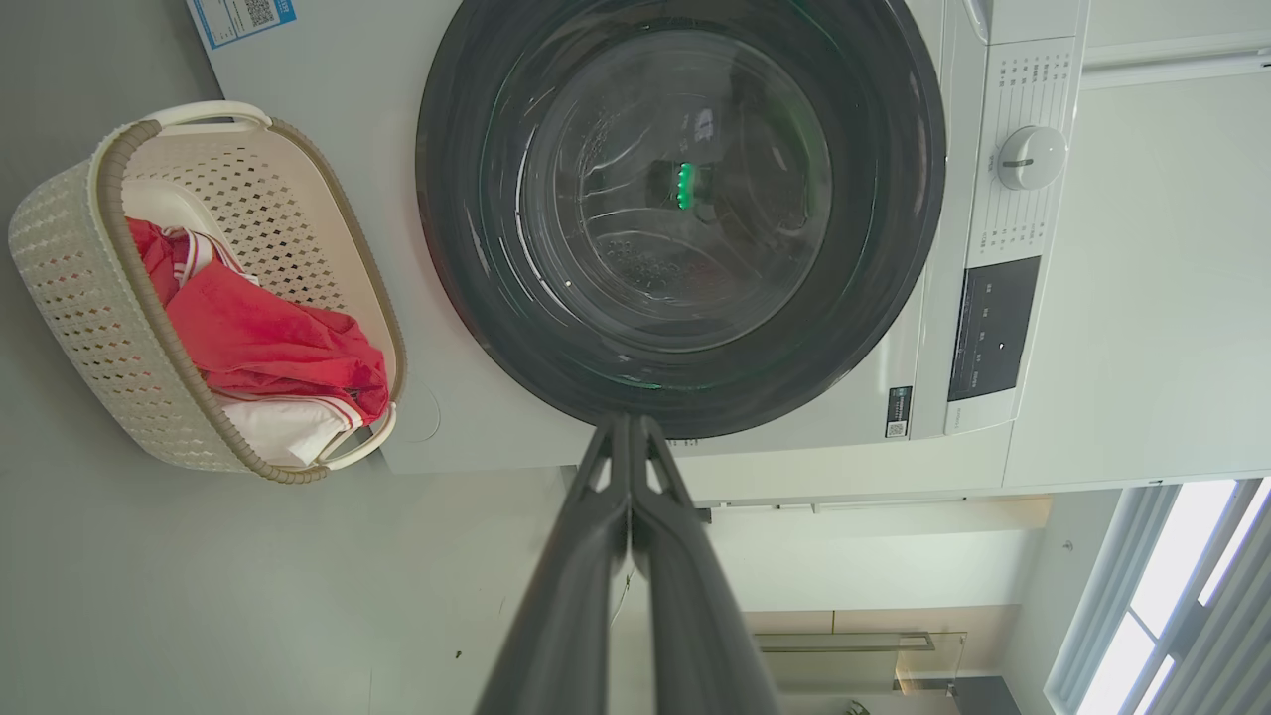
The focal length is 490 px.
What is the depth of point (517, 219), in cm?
46.1
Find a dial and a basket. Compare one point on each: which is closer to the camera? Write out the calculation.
Dial: pixel (1030, 160), depth ≈ 36.8 cm
Basket: pixel (231, 180), depth ≈ 42.6 cm
Compare the depths: 36.8 < 42.6
Closer to the camera: dial
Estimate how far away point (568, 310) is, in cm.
48.9
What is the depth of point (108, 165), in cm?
26.0
